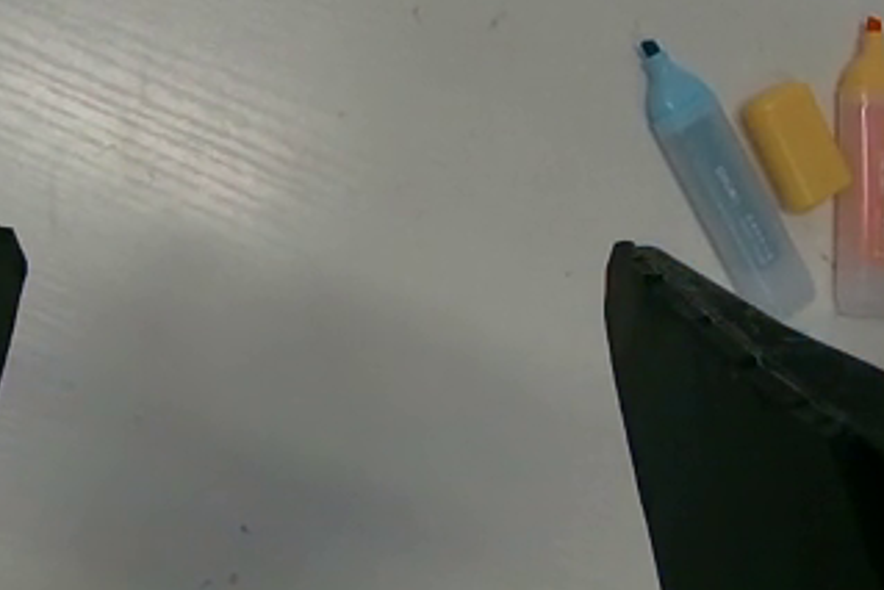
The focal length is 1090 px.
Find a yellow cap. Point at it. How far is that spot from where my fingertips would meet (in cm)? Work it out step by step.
Where the fingertips would meet: at (304, 259), depth ≈ 14.9 cm
Yellow cap: at (788, 134), depth ≈ 36.1 cm
Ahead = object depth − fingertip depth = 36.1 − 14.9 = 21.2 cm
Right of the fingertips ≈ 15.2 cm
Down from the fingertips ≈ -1.8 cm
Total distance = √(ahead² + right² + down²) = √(21.2² + 15.2² + (-1.8)²) = 26.1 cm
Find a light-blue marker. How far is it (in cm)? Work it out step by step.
Position in the image: (721, 184)
Edges: (646, 41), (789, 310)
Size in the image = √((789 − 646)² + (310 − 41)²) = 305 px
Actual size ≈ 10.3 cm
Distance = focal length × actual size / size in the image = 1090 × 10.3 / 305 = 36.8 cm
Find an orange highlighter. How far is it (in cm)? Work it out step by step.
Position in the image: (868, 92)
Edges: (871, 18), (871, 317)
Size in the image = 317 − 18 = 299 px
Actual size ≈ 10.4 cm
Distance = focal length × actual size / size in the image = 1090 × 10.4 / 299 = 37.9 cm
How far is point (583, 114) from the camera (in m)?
0.367
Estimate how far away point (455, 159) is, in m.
0.360
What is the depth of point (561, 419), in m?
0.358
